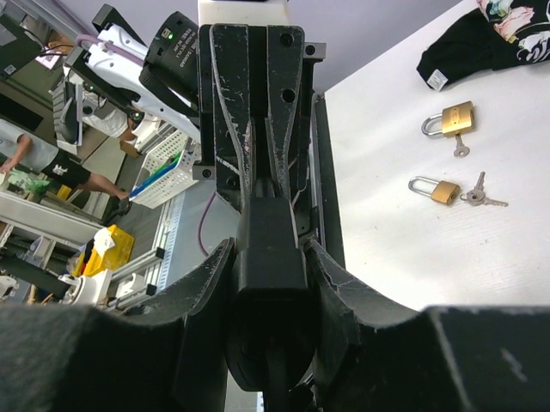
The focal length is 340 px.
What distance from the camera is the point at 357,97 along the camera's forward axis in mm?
682

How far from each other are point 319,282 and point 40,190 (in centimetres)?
410.3

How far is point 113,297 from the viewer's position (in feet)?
3.38

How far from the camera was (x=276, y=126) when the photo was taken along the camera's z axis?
0.17m

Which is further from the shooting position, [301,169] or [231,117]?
[301,169]

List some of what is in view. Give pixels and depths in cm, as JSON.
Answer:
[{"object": "black padlock", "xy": [268, 245], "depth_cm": 11.2}]

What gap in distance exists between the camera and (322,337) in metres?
0.10

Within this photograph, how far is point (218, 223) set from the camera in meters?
0.81

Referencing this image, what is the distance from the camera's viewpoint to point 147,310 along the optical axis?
0.236 feet

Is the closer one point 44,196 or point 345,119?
point 345,119

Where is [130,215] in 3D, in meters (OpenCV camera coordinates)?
(-1.601, 0.097, 3.702)

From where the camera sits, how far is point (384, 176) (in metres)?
0.54

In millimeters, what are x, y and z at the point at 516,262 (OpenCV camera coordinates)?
(266, 61, 366)

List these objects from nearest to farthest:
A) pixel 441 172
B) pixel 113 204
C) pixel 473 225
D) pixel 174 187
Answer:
pixel 473 225 → pixel 441 172 → pixel 174 187 → pixel 113 204

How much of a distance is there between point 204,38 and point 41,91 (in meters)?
5.32

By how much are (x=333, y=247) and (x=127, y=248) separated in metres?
3.06

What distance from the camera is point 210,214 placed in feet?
2.83

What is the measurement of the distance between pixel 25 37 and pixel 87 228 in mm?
3231
